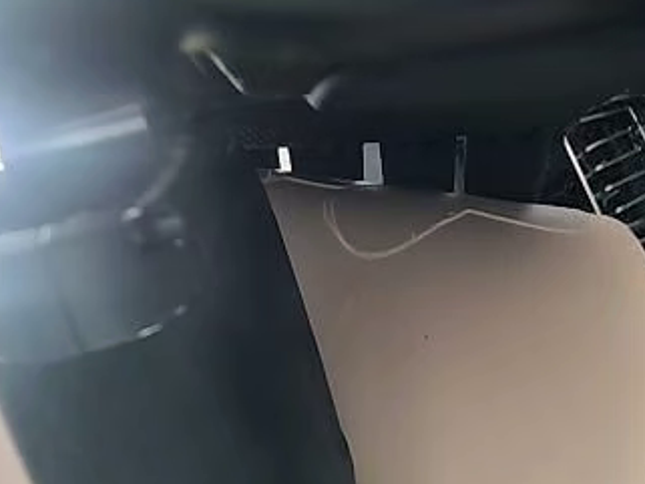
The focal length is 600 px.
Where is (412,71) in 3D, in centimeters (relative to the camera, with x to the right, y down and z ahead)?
(0.8, -1.5, 5.5)

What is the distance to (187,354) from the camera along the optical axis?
57 millimetres

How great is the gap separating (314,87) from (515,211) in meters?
0.04

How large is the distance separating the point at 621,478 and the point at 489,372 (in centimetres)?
2.6

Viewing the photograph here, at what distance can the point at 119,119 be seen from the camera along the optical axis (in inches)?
2.26

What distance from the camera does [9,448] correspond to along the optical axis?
9.0 cm

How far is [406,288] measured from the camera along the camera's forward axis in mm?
83

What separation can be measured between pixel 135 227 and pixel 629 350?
7.1 cm

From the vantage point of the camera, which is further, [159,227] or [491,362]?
[491,362]

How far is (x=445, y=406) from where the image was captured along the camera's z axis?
0.08 m

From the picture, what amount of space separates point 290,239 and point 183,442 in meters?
0.04

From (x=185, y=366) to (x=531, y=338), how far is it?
5.0cm

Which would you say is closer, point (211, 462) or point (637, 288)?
point (211, 462)

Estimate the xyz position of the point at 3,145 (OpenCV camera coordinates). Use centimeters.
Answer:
(-3.0, -0.9, 5.9)

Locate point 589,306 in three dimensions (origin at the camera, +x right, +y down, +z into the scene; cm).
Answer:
(3.8, 0.9, 8.5)

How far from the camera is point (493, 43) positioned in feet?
0.17

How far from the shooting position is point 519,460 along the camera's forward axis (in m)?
0.08

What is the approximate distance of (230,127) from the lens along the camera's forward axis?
0.198 feet

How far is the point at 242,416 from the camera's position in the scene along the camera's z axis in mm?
60

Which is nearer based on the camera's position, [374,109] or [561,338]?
[374,109]
